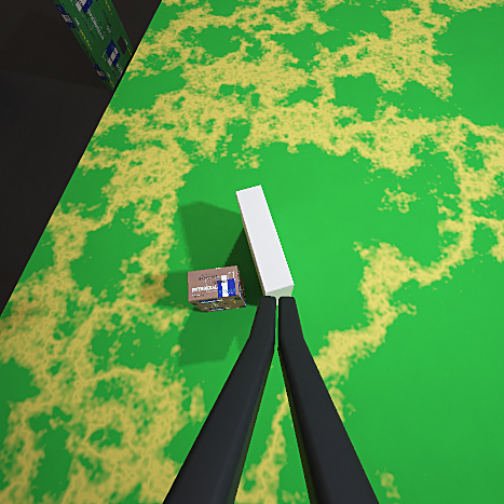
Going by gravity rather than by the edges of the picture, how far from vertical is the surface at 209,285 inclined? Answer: 90°.
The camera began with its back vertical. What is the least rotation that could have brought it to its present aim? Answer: 70°.
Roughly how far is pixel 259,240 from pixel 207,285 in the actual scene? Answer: 71 millimetres.
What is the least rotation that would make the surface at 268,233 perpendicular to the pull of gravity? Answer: 0°.
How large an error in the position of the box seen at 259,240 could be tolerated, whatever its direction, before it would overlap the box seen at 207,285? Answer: 20 millimetres.
